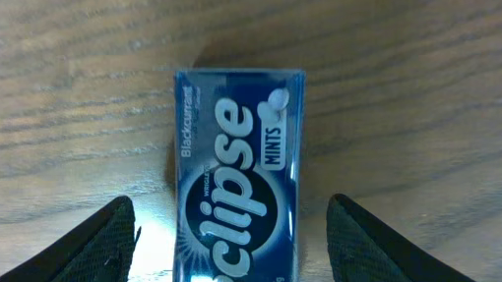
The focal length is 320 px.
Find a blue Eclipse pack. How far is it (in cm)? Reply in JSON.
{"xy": [239, 107], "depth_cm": 8.9}
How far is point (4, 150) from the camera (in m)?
0.123
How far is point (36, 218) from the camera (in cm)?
12.2
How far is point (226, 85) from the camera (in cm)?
9.0
